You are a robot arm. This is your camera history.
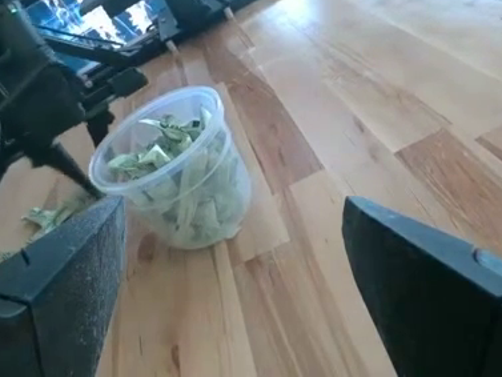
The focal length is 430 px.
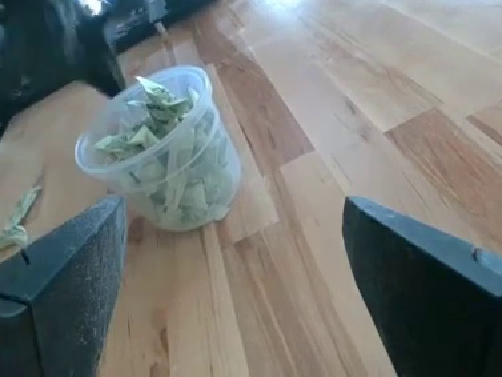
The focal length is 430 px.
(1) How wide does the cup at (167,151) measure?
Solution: 8.9 cm
